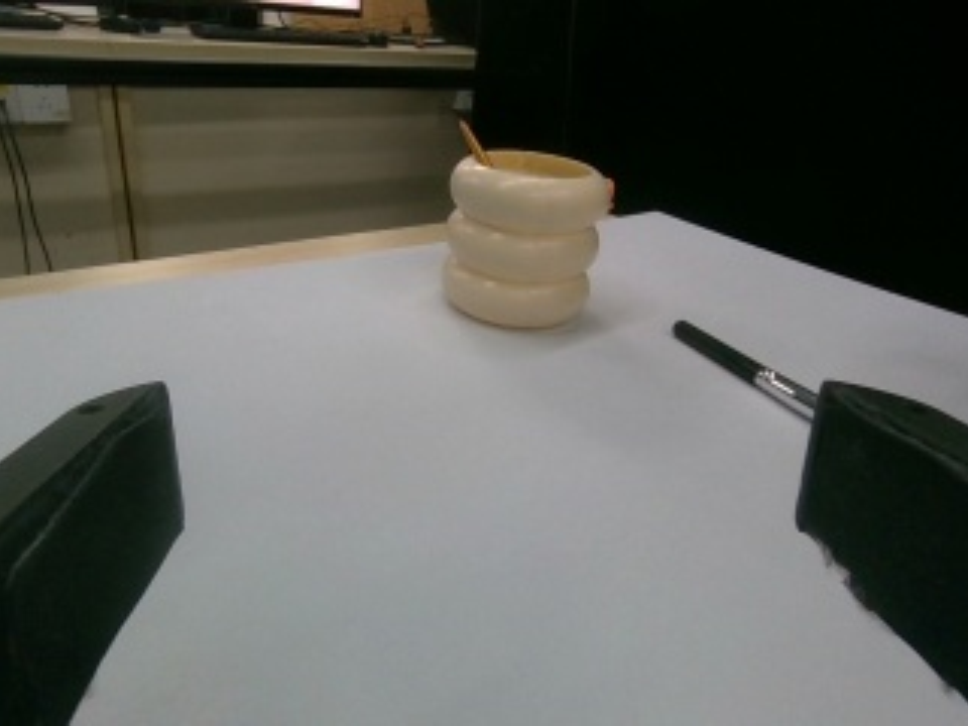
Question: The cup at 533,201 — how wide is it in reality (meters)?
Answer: My estimate is 0.096 meters.

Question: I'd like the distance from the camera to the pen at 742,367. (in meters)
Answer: Estimated at 0.397 meters.

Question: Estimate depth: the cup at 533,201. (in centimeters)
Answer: It's 39.1 centimeters away.

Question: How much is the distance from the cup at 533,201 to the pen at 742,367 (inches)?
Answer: It comes to 6.4 inches.

